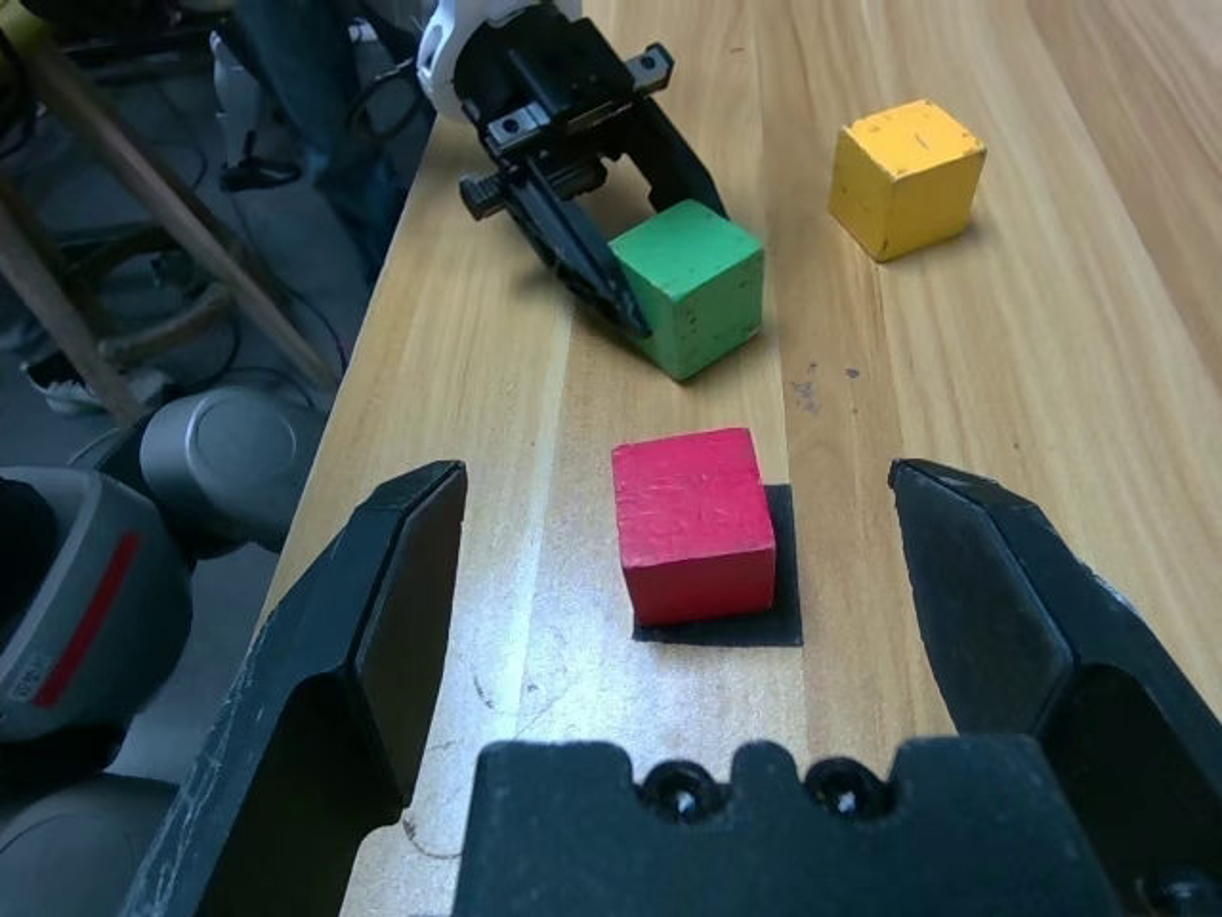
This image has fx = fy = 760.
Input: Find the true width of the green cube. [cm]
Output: approximately 4.3 centimeters
